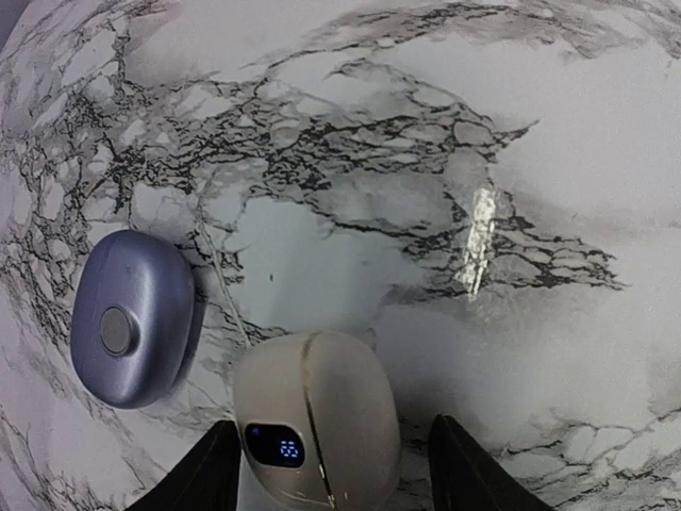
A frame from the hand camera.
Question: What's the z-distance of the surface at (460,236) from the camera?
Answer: roughly 10.3cm

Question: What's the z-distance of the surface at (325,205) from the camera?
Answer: roughly 11.6cm

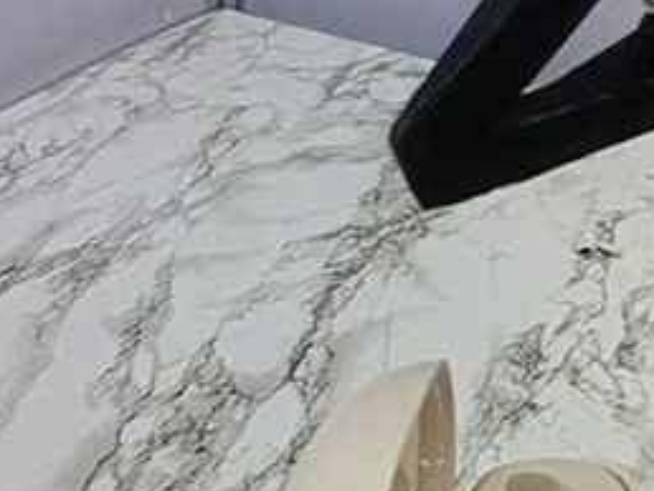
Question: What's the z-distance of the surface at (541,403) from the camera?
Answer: roughly 41.5cm

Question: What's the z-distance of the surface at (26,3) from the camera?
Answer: roughly 72.0cm

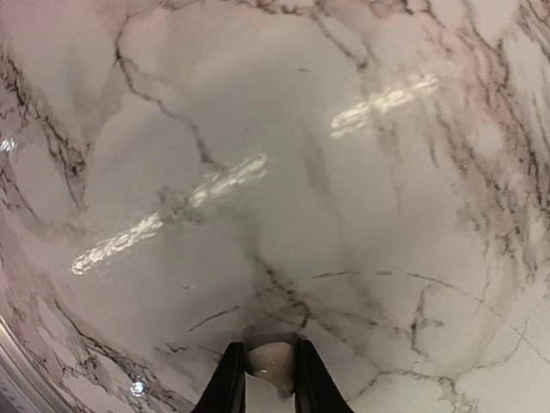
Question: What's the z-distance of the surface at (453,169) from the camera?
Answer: roughly 7.4cm

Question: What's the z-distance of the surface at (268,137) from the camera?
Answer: roughly 7.8cm

